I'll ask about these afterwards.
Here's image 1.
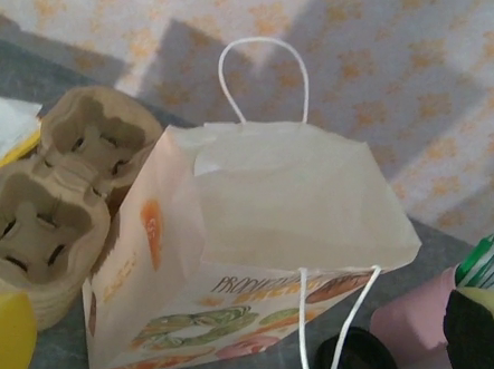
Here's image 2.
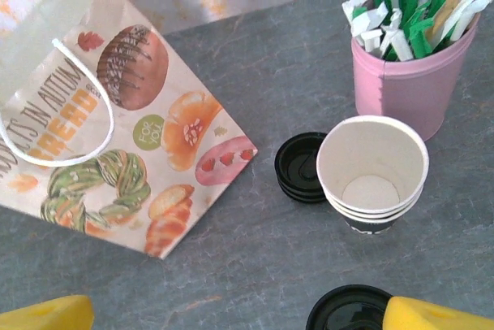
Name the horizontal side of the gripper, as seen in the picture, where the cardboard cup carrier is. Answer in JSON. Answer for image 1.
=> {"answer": "left"}
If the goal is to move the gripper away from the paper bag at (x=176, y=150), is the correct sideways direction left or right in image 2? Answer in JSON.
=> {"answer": "right"}
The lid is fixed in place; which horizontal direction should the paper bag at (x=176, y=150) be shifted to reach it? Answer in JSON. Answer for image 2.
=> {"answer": "right"}
